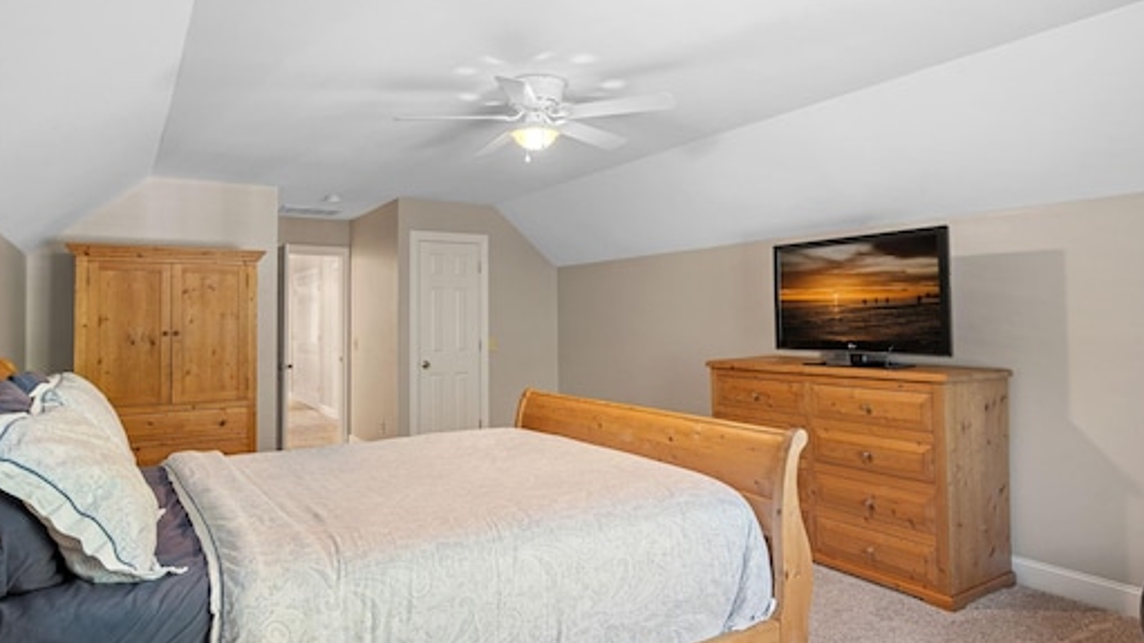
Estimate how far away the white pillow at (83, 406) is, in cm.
206.8
